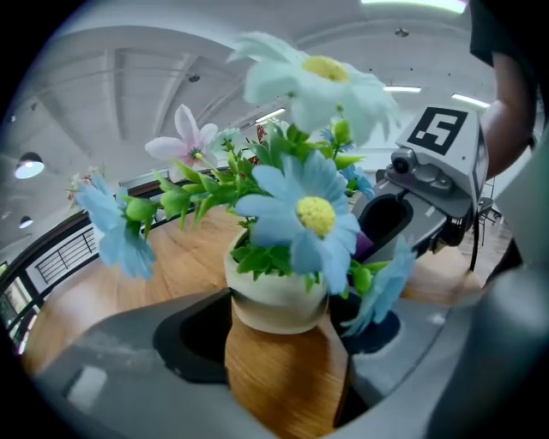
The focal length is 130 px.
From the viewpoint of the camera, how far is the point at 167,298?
145 millimetres

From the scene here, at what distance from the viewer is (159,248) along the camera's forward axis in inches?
12.03

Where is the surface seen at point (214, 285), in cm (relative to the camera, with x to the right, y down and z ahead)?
(-9.6, 9.6, 17.4)

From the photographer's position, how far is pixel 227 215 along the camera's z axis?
50.9 centimetres

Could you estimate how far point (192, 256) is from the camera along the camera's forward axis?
0.825 feet

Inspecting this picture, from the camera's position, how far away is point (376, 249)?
0.323 feet

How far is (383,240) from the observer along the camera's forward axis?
0.10 m

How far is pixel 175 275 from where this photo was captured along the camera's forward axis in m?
0.20

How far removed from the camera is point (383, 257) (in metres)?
0.09

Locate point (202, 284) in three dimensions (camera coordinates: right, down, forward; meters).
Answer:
(-0.118, 0.098, 0.176)

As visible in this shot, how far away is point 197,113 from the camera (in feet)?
9.98
